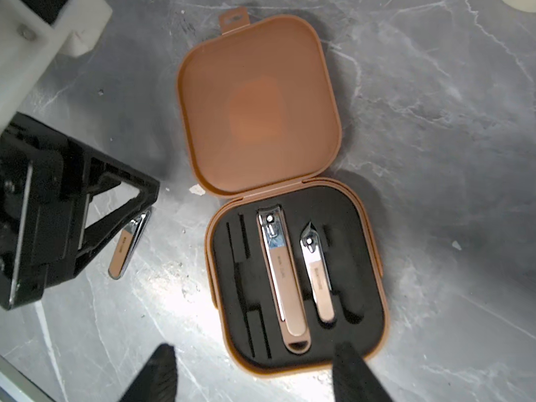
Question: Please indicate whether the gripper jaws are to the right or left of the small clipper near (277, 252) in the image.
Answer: Left

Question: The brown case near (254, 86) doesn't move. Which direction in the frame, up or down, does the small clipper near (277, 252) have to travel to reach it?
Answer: Up

